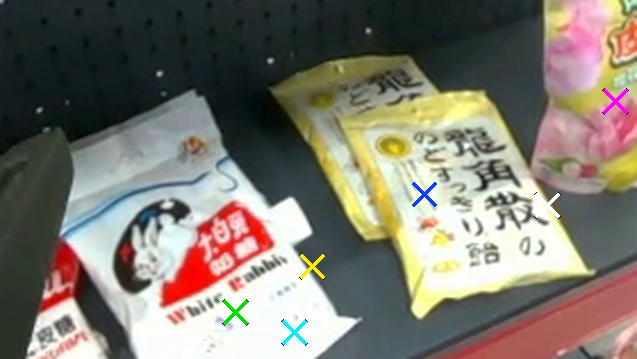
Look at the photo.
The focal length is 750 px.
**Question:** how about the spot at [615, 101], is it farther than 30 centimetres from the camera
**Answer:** yes

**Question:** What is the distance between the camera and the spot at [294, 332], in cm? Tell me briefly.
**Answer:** Somewhere near 47.5 centimetres.

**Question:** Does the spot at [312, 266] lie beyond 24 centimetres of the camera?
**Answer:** yes

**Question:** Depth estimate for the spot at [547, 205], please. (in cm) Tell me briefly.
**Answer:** Approximately 55.4 centimetres.

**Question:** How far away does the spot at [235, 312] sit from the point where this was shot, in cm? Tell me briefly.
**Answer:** It's roughly 47.0 centimetres from the lens.

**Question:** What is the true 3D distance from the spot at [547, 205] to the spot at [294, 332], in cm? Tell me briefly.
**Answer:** Around 21.5 centimetres.

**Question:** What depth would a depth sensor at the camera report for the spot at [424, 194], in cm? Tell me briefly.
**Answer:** The camera is 54.4 centimetres from the spot at [424, 194].

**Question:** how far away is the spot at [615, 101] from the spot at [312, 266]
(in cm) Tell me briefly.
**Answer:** Best guess: 24.6 centimetres.

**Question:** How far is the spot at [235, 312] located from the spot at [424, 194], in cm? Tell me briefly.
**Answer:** About 16.6 centimetres, straight-line.

